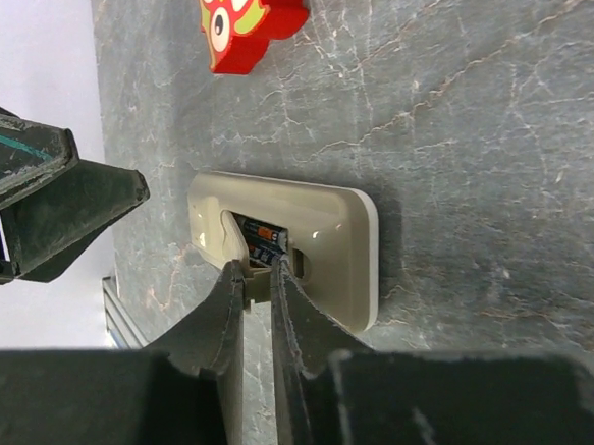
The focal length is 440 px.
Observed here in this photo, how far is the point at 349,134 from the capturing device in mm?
155

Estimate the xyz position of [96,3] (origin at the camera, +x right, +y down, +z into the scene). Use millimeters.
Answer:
(-204, -222, 427)

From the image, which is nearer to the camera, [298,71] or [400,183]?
[400,183]

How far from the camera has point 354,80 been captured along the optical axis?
150 millimetres

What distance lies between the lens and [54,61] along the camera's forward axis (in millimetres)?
490

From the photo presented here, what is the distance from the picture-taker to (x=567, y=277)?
10.4cm

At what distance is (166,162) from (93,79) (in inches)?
11.24

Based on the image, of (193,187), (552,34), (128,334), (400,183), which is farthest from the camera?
(128,334)

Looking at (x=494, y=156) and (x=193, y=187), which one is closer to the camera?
(x=494, y=156)

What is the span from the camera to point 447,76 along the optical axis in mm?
121

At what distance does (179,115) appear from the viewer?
28.0 cm

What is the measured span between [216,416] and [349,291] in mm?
83

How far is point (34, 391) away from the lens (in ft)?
0.101

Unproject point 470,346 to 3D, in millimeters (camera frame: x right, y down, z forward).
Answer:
(48, 35, 127)

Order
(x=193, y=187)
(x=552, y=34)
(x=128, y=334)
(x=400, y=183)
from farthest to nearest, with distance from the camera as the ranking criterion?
(x=128, y=334), (x=193, y=187), (x=400, y=183), (x=552, y=34)

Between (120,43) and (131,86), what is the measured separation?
0.047m

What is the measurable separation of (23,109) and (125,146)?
0.611 feet

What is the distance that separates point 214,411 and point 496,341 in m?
0.087

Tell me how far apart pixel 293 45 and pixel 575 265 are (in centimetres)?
12.4

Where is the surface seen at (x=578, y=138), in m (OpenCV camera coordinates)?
(0.060, -0.018, 0.098)

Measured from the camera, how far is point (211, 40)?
191 millimetres

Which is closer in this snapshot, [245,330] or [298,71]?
[298,71]

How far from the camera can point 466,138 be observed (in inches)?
4.70
